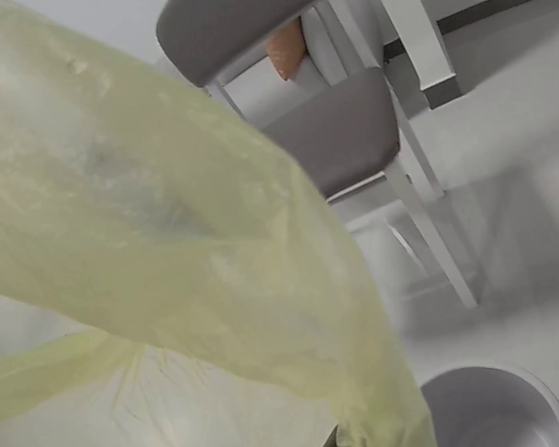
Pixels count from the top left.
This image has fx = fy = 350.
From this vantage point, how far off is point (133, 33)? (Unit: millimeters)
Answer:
2070
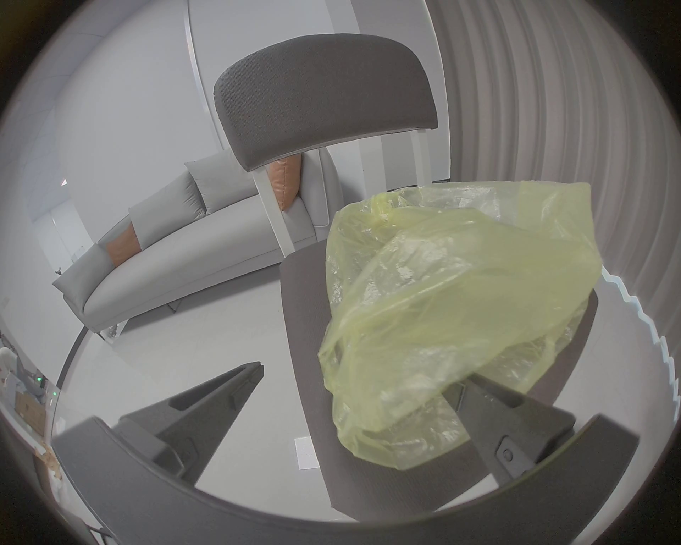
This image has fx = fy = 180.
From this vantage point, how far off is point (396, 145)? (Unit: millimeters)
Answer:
1340
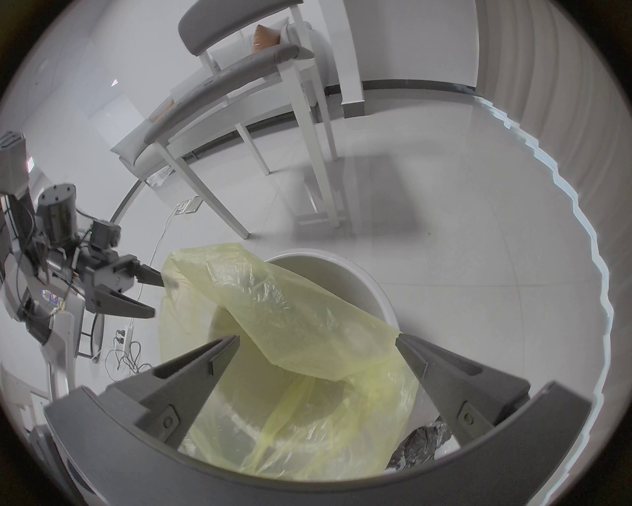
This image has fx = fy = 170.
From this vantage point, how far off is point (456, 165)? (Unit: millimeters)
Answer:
511
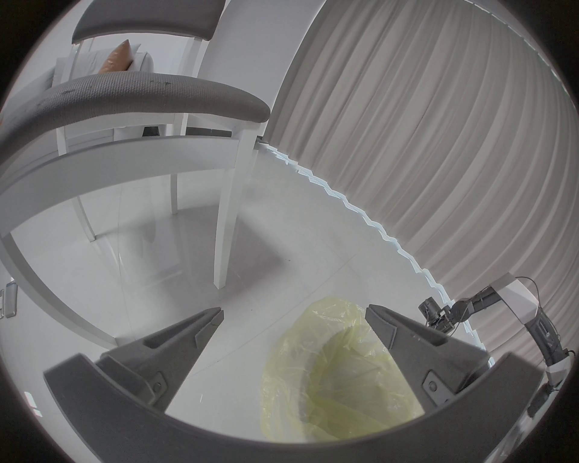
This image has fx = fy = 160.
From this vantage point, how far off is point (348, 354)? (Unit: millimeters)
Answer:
231
